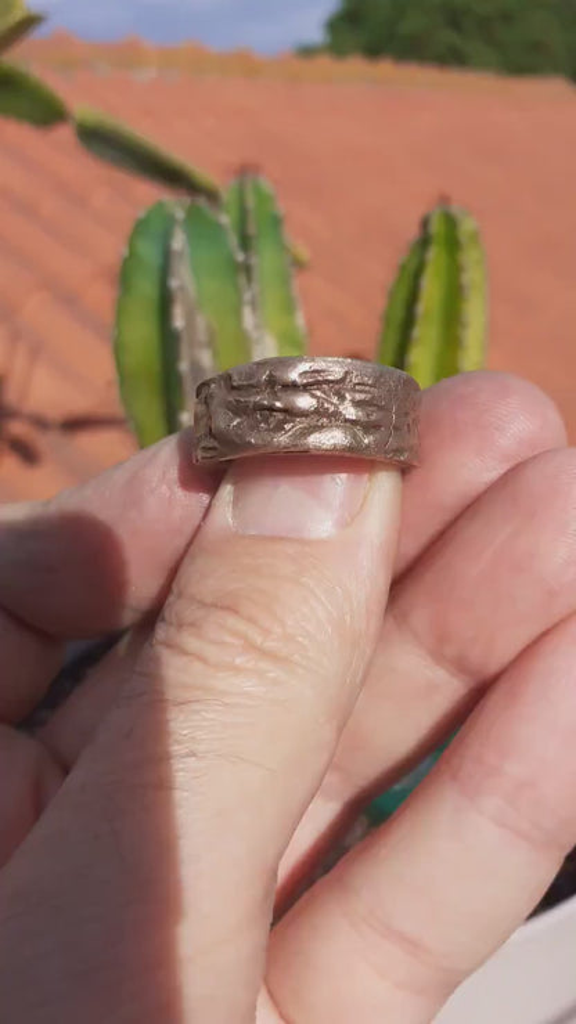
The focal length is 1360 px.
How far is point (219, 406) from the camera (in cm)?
13.7
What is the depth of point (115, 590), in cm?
16.6
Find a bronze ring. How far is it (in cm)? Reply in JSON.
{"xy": [308, 410], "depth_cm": 13.4}
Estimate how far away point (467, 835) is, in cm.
14.7
